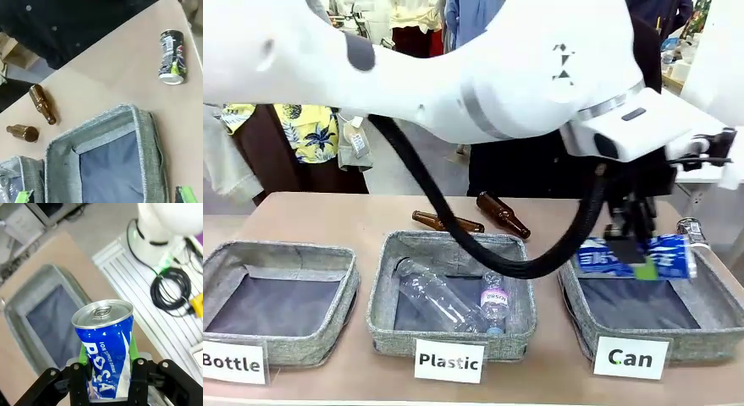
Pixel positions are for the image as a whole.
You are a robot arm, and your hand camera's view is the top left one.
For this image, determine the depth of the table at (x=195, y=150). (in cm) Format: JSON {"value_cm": 46.7}
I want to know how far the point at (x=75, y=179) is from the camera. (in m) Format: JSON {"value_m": 0.650}
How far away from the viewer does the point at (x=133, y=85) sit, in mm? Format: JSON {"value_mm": 633}
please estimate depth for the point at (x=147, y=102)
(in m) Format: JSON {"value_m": 0.585}
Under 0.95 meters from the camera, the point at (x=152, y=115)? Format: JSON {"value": true}
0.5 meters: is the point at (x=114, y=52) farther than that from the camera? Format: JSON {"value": true}
